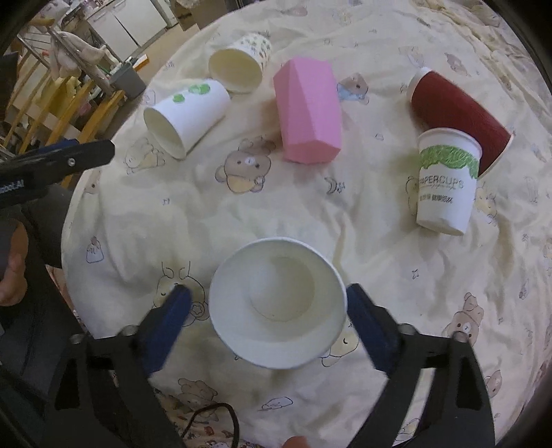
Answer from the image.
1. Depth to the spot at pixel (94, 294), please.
around 16.3 cm
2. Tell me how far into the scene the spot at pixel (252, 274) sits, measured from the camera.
around 11.6 cm
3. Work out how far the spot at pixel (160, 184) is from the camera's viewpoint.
around 21.3 cm
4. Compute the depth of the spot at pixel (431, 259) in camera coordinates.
around 15.6 cm
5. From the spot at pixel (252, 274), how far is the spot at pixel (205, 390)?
around 14.8 cm
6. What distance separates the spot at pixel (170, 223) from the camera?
around 18.5 cm
